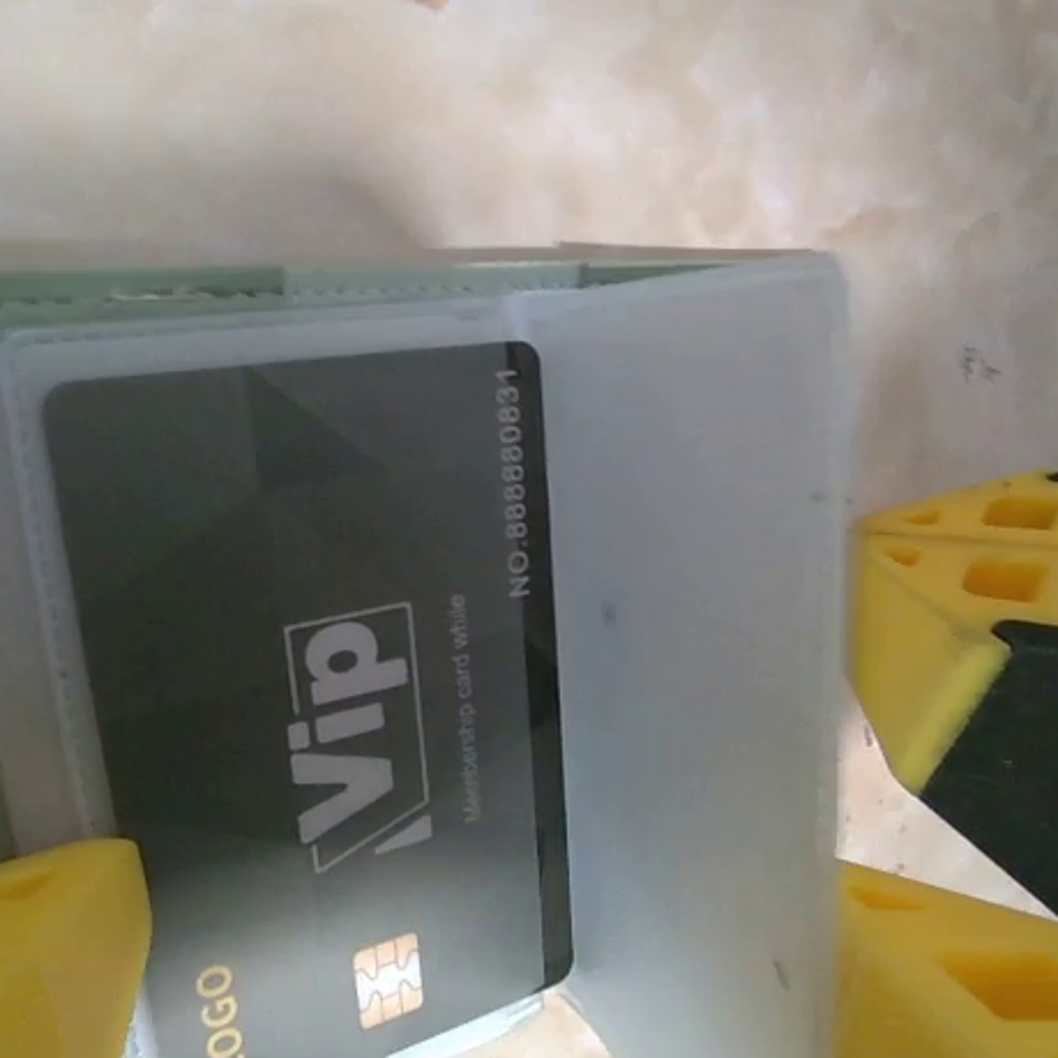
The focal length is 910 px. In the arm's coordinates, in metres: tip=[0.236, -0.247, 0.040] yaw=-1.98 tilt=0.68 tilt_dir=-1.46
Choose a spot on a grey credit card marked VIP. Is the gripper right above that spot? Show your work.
Grey credit card marked VIP: at (358, 697)
Spot straight below the gripper: (371, 835)
Gap right in the picture: about -0.001 m
Gap up in the picture: about 0.017 m
Picture right, in the arm's axes = (cos(yaw), sin(yaw)) = (cos(-1.98), sin(-1.98)) = (-0.398, -0.917)
Picture up, in the arm's axes = (-sin(yaw), cos(yaw)) = (0.917, -0.398)
Move = gap right * picture right + gap up * picture up = -0.001 * (-0.398, -0.917) + 0.017 * (0.917, -0.398) = (0.016, -0.006) m
Target = tip + move = (0.236, -0.247) + (0.016, -0.006) = (0.252, -0.253) m
Distance to move = sqrt(0.016^2 + (-0.006)^2) = 0.017 m
Lined up (within 0.02 m)? 0.017 < 0.02, so yes
